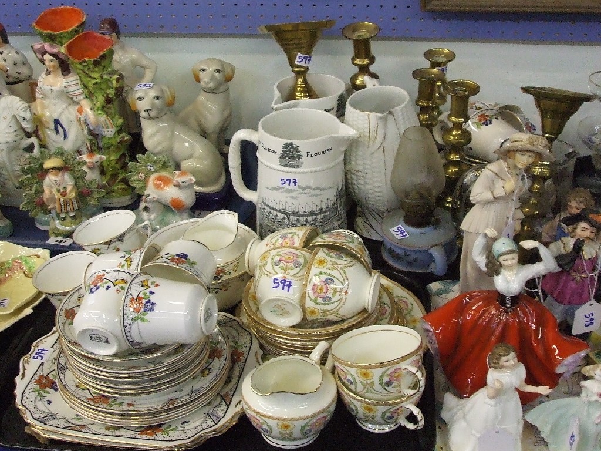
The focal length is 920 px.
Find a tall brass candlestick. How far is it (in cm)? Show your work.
Pixel: (456, 134)
Edge pixels: (446, 208), (462, 80)
Size in pixels = √((462 − 446)² + (208 − 80)²) = 129 px
Real size ≈ 18.7 cm
Depth = focal length × real size / size in pixels = 920 × 18.7 / 129 = 133.4 cm
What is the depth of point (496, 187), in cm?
117.7
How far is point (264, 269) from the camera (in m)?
1.148
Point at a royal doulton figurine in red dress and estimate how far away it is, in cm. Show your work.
Pixel: (502, 322)
Edge pixels: (481, 387), (510, 239)
Size in pixels = √((510 − 481)² + (387 − 239)²) = 151 px
Real size ≈ 18.5 cm
Depth = focal length × real size / size in pixels = 920 × 18.5 / 151 = 112.7 cm
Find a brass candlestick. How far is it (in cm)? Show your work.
Pixel: (550, 130)
Edge pixels: (527, 239), (560, 90)
Size in pixels = √((560 − 527)² + (239 − 90)²) = 153 px
Real size ≈ 20.3 cm
Depth = focal length × real size / size in pixels = 920 × 20.3 / 153 = 122.1 cm
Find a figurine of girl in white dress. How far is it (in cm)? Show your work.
Pixel: (61, 101)
Edge pixels: (47, 43), (72, 151)
Size in pixels = √((72 − 47)² + (151 − 43)²) = 111 px
Real size ≈ 17.5 cm
Depth = focal length × real size / size in pixels = 920 × 17.5 / 111 = 145.0 cm
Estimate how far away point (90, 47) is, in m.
1.441
